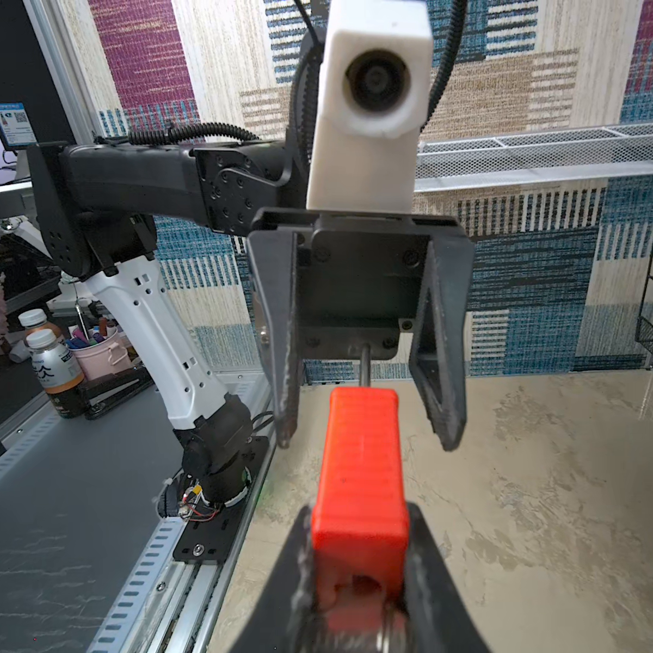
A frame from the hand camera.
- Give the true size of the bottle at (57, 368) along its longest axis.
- 16.9 centimeters
